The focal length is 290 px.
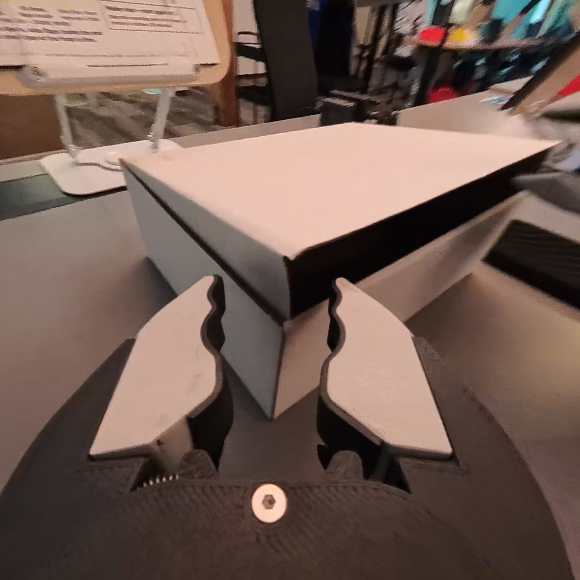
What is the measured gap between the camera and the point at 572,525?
18.1 centimetres

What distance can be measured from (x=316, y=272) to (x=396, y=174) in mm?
115

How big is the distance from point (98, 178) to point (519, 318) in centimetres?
57.7

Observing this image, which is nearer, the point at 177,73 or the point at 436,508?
the point at 436,508

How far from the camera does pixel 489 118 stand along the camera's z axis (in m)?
1.13

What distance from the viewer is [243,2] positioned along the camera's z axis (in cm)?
321.0

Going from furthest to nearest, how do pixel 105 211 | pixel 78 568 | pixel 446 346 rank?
pixel 105 211
pixel 446 346
pixel 78 568

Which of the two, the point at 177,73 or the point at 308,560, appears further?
the point at 177,73

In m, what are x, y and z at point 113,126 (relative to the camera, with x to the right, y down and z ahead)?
(-1.669, -1.531, 2.757)

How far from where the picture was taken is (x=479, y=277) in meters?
0.36

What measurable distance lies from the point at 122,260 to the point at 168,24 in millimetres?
321

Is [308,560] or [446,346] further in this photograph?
[446,346]

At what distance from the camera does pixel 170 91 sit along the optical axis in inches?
17.31

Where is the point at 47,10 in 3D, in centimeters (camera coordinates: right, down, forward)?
(-25.6, -29.5, 31.0)

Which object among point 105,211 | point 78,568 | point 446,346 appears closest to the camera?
point 78,568

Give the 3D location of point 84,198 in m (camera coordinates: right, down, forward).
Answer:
(-0.285, -0.125, 0.400)

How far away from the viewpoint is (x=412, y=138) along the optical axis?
11.71 inches

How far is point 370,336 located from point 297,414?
0.14 meters

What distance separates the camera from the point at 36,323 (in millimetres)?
245

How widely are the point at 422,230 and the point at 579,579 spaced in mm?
211

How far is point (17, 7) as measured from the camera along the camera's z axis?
11.62 inches

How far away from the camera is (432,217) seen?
0.568ft

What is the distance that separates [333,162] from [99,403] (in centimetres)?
21.2
